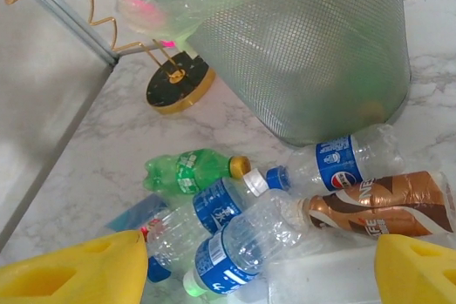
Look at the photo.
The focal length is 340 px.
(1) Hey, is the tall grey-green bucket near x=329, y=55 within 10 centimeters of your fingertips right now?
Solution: No
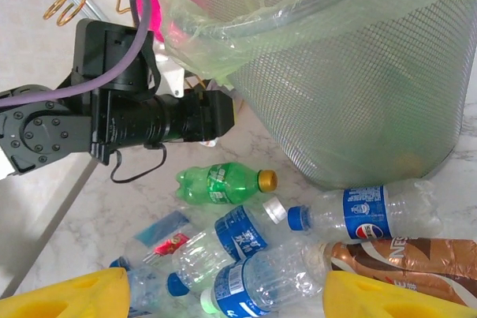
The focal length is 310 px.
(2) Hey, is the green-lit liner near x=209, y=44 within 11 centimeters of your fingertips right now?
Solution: No
